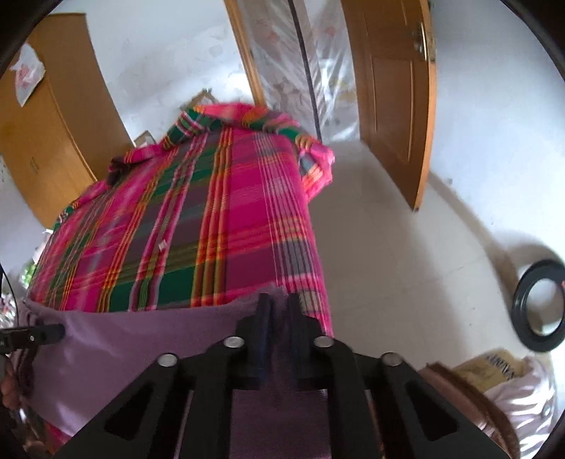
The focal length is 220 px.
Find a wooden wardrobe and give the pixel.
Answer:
(46, 134)

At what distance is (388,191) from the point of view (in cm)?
121.5

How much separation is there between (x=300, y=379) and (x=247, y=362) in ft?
0.068

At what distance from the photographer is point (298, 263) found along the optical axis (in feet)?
0.536

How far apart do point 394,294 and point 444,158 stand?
887 mm

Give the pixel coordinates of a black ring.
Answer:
(540, 305)

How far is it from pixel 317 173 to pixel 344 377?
1.409 ft

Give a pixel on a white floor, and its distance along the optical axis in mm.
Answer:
(405,247), 939 mm

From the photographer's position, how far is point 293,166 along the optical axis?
10.80 inches

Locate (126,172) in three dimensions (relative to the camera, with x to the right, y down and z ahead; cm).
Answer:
(-42.2, -19.2, 46.1)

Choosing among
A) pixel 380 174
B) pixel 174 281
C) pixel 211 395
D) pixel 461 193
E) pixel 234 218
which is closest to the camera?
pixel 211 395

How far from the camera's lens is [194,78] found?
1.019 meters

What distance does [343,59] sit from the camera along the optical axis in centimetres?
122.5

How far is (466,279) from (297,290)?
103.8 cm

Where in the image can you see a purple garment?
[141,339]

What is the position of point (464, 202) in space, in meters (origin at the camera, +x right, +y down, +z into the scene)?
(1.031, -0.230, 0.896)

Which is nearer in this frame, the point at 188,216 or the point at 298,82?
the point at 188,216

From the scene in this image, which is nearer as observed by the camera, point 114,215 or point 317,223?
point 114,215

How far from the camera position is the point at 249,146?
1.103 feet

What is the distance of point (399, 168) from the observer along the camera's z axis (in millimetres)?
1141

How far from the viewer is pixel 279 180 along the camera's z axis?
9.65 inches

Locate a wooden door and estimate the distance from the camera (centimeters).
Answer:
(392, 92), 88.3 centimeters
